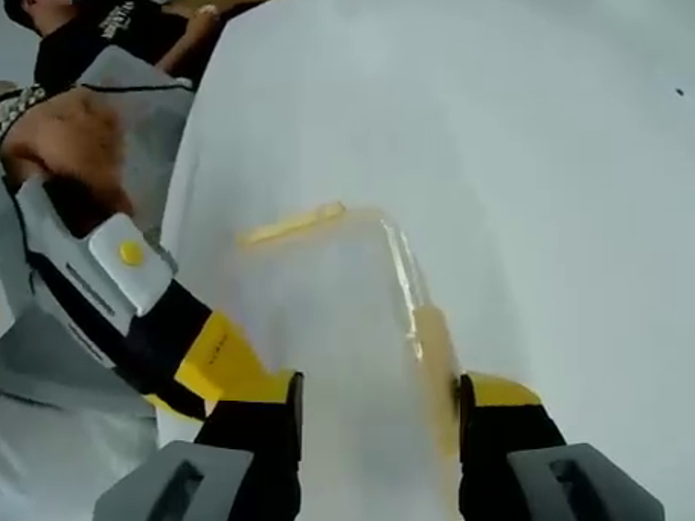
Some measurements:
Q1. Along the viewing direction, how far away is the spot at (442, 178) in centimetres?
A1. around 22.4 centimetres

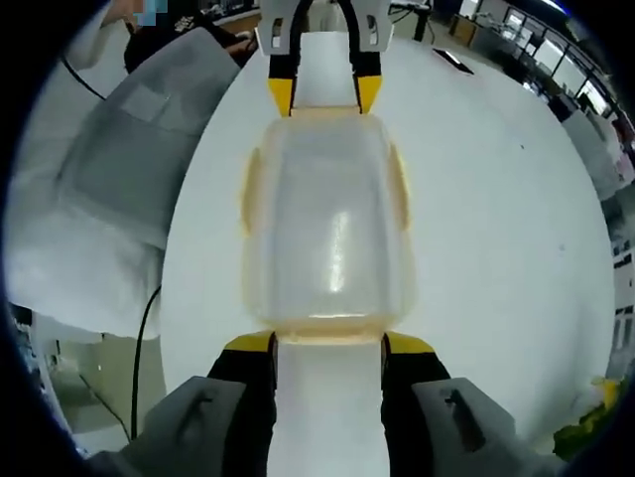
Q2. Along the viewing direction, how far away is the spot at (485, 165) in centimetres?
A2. around 22.7 centimetres

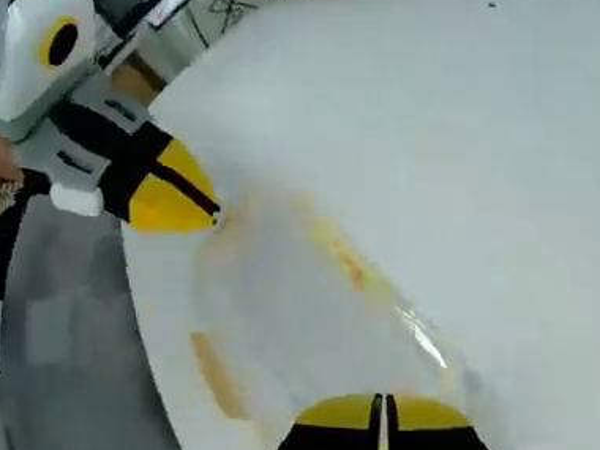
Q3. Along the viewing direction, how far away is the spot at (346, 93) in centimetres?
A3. around 34.5 centimetres

